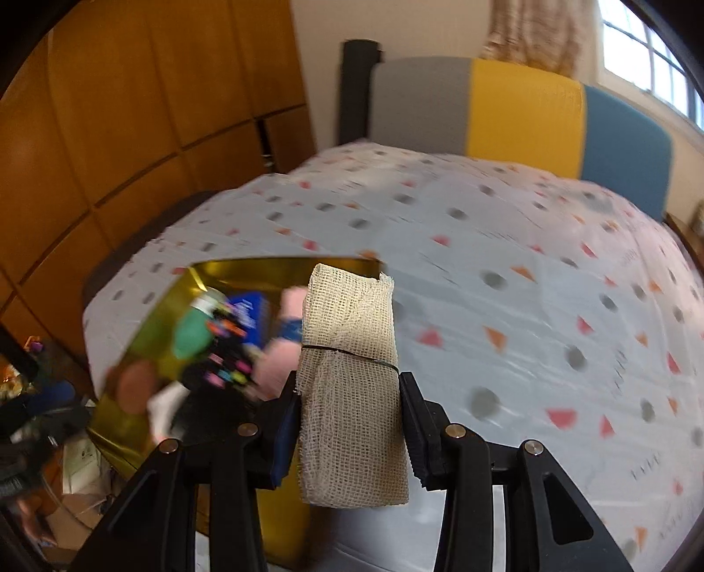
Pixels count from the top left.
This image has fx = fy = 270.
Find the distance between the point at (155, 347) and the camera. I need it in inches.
Around 11.1 in.
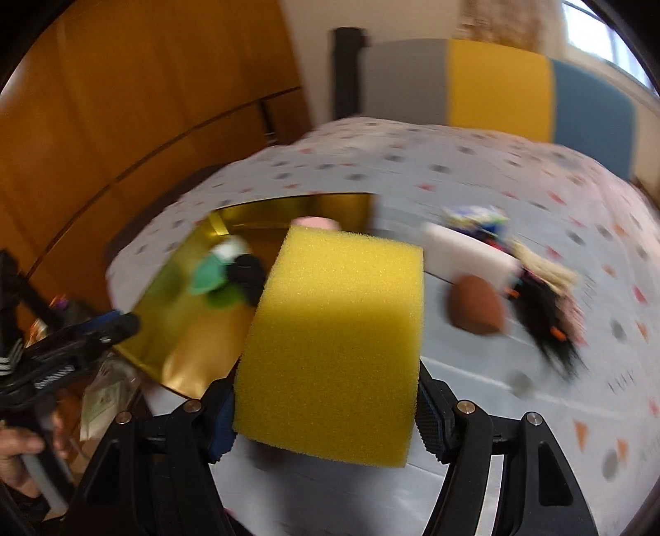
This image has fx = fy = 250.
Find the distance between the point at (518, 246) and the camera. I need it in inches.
Around 9.0 in.
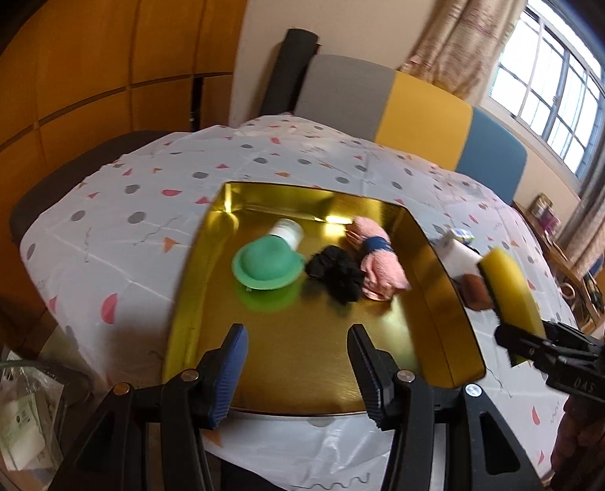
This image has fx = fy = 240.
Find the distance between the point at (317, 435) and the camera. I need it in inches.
Around 5.9 in.
